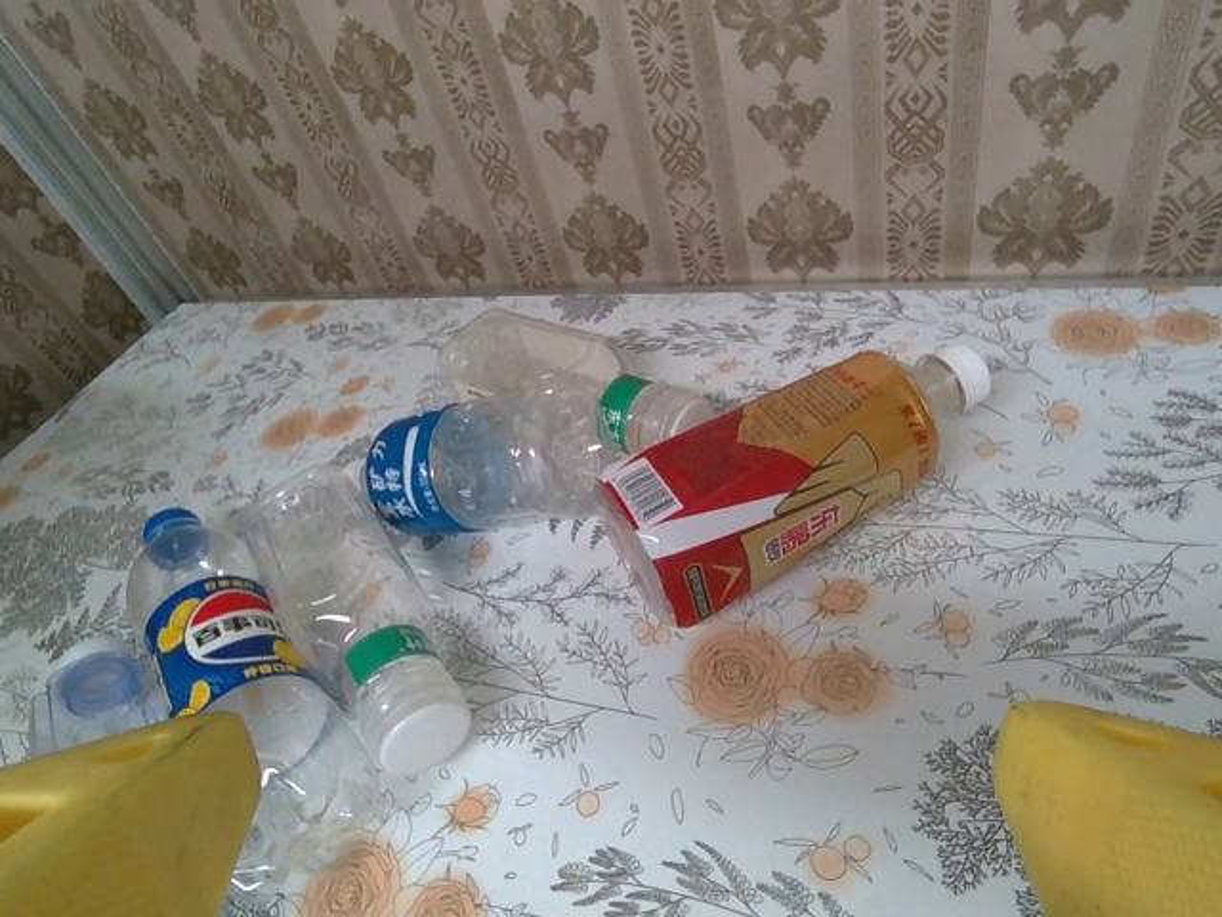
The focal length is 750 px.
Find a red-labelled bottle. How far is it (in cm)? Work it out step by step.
Position in the image: (783, 488)
Opposite edges: (766, 394), (841, 530)
Size in pixels = sqrt((841 - 766)**2 + (530 - 394)**2) = 155 px
Real size ~ 6.6 cm
Depth = focal length * real size / size in pixels = 750 * 6.6 / 155 = 31.9 cm
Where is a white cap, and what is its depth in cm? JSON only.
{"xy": [411, 717], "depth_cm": 28.3}
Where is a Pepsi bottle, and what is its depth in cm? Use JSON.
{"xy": [210, 640], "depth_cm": 31.2}
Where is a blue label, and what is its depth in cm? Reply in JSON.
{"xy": [403, 476], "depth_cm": 36.8}
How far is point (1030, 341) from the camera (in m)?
0.40
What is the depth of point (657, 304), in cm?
51.0
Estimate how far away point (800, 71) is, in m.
0.42
